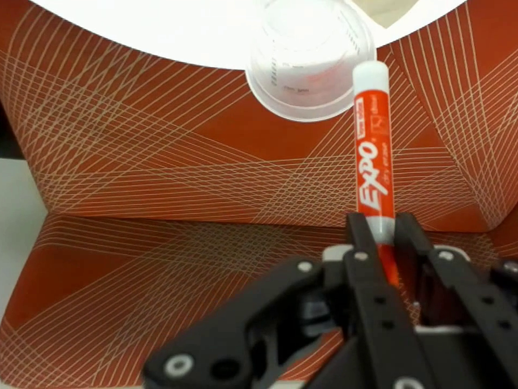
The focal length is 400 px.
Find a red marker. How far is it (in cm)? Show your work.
Position in the image: (370, 73)
Edges: (356, 174), (391, 172)
Span in the image = sqrt((391 - 356)^2 + (174 - 172)^2) = 35 px
True span: about 1.5 cm
Depth = focal length * true span / span in the image = 400 * 1.5 / 35 = 17.1 cm
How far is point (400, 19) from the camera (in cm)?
37.9
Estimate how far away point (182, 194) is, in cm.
86.0
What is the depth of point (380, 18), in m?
0.377
